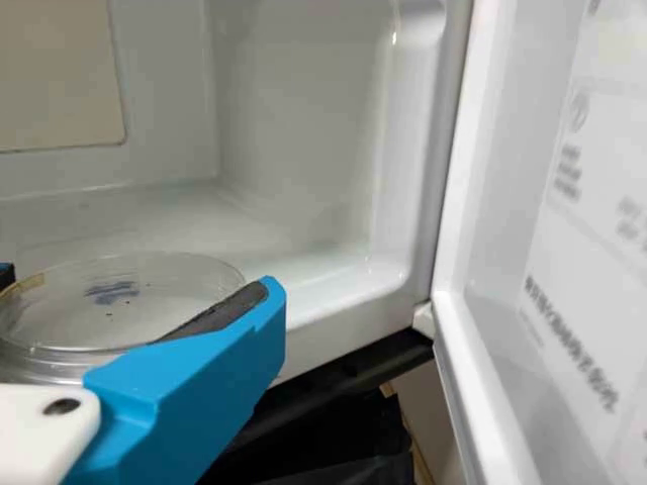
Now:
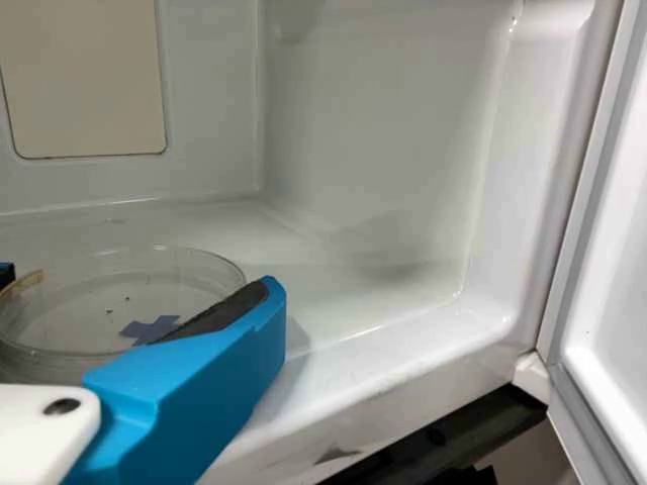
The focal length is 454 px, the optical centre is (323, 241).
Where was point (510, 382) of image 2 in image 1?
[410, 326]
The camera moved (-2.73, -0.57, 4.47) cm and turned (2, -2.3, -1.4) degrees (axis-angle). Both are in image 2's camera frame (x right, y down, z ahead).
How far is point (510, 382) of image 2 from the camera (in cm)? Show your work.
In image 1: (410, 326)
Lens distortion: small
Without the rotation = (410, 326) rotated by (-2, 2.3, 1.4) degrees = (427, 346)
Disparity in x = 427 − 510 = -83 px
Pixels from centre = 427 − 323 = 104 px
Depth = (focal length × move right − pixels from centre × move ahead) / disparity = (454 × (-2.73) − 104 × 4.47) / (-83) = (-1239.42 − 464.88) / (-83) = -1704.3 / (-83) = 20.5 cm
